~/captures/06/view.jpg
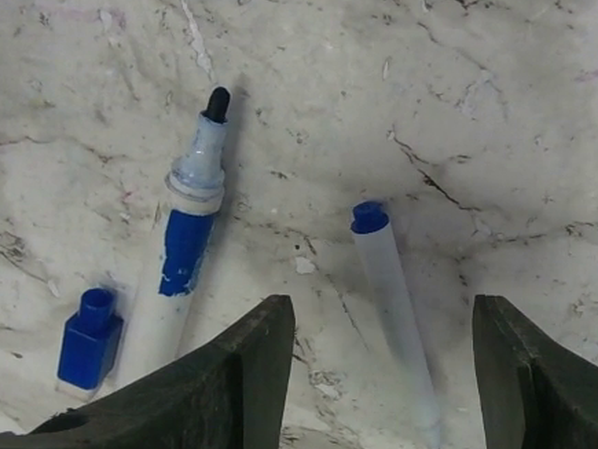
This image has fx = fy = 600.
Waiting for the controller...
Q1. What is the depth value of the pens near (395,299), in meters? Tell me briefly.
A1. 0.161 m.

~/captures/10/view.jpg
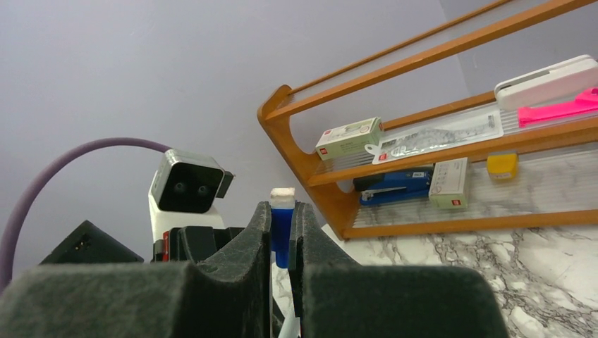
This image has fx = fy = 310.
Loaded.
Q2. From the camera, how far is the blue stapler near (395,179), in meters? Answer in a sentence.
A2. The camera is 0.580 m from the blue stapler near (395,179).

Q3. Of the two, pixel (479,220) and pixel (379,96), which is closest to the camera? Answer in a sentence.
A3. Pixel (479,220) is closer.

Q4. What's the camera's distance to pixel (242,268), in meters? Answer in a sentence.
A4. Its depth is about 0.072 m.

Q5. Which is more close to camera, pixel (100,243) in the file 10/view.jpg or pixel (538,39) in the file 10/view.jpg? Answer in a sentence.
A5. Pixel (100,243) in the file 10/view.jpg is in front.

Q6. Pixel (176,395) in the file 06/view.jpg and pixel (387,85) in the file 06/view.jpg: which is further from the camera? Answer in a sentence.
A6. Pixel (387,85) in the file 06/view.jpg is further away.

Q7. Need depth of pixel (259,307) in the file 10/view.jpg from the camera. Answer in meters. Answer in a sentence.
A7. I'd say 0.063 m.

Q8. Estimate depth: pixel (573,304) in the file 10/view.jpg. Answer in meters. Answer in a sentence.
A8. I'd estimate 0.334 m.

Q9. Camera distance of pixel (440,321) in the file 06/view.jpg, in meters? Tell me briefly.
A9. Roughly 0.164 m.

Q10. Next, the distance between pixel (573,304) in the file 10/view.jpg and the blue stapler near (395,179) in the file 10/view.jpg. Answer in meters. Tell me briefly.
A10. Close to 0.305 m.

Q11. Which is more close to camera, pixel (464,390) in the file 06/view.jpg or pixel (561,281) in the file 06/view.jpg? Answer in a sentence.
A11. That would be pixel (561,281) in the file 06/view.jpg.

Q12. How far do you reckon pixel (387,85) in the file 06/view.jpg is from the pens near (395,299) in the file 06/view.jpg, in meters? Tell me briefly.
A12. approx 0.058 m

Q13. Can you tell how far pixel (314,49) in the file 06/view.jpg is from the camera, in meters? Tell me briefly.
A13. 0.139 m, roughly.

